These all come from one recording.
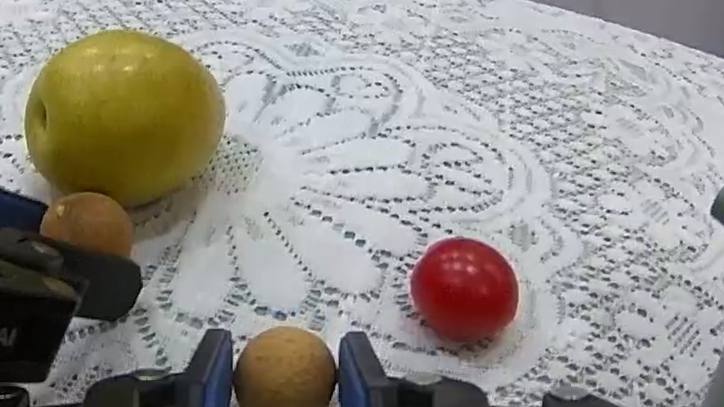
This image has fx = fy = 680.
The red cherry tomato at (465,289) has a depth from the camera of 18.2 cm.
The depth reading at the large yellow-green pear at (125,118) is 19.5 cm.
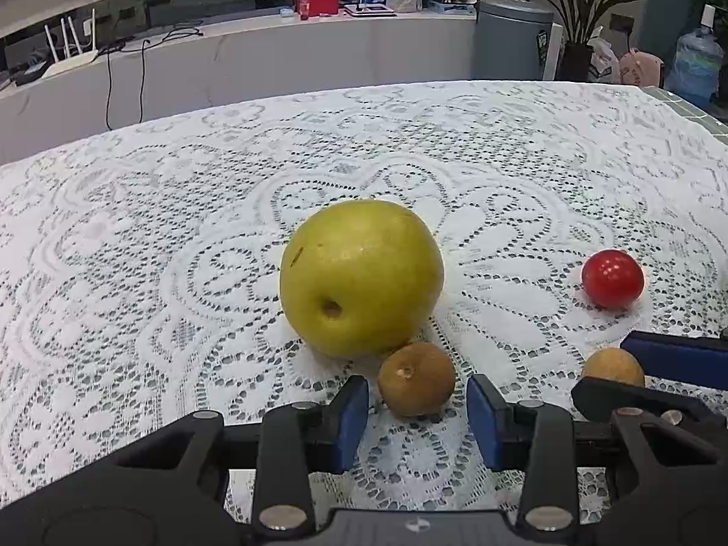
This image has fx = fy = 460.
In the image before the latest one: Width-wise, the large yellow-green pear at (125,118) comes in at 6.4 cm.
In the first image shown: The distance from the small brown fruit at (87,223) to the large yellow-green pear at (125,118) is 3.3 cm.
